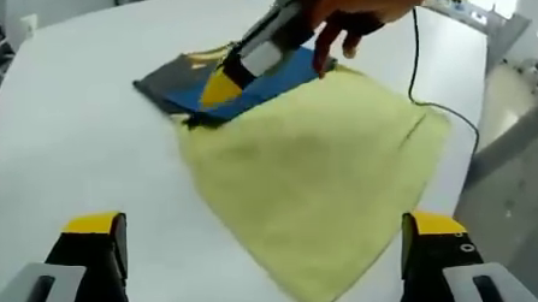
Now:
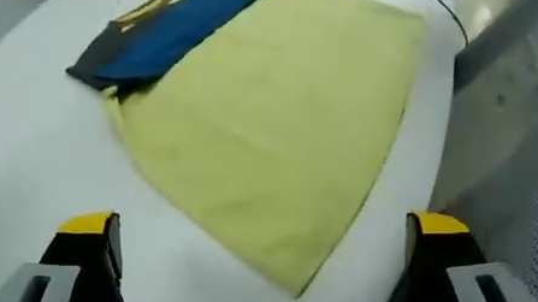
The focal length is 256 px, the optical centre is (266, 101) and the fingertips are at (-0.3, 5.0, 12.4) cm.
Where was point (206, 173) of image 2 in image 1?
[258, 208]
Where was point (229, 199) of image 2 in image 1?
[273, 232]
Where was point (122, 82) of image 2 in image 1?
[192, 113]
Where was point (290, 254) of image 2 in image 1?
[314, 283]
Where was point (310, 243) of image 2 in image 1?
[333, 277]
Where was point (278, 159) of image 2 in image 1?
[318, 210]
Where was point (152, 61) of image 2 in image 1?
[220, 104]
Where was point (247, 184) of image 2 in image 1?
[290, 224]
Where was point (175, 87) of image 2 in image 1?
[239, 132]
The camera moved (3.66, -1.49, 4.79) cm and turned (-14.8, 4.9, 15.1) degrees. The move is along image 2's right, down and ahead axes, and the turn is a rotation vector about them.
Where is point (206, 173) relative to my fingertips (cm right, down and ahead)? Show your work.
In image 1: (258, 208)
Lens distortion: too large to triangulate
Estimated depth ≈ 18.3 cm
Right of the camera ≈ -4.5 cm
Down from the camera ≈ 5.4 cm
From the fingertips = (right, down, depth) - fingertips = (-4.5, 5.4, 18.3) - (-0.3, 5.0, 12.4) = (-4.2, 0.4, 5.9) cm
Is that point where the fingertips would close? no
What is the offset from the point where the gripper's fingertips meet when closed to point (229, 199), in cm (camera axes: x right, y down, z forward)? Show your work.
In image 1: (273, 232)
Lens distortion: too large to triangulate
Estimated depth ≈ 16.8 cm
Right of the camera ≈ -2.6 cm
Down from the camera ≈ 6.8 cm
From the fingertips = (right, down, depth) - fingertips = (-2.6, 6.8, 16.8) - (-0.3, 5.0, 12.4) = (-2.3, 1.8, 4.4) cm
Is that point where the fingertips would close? no
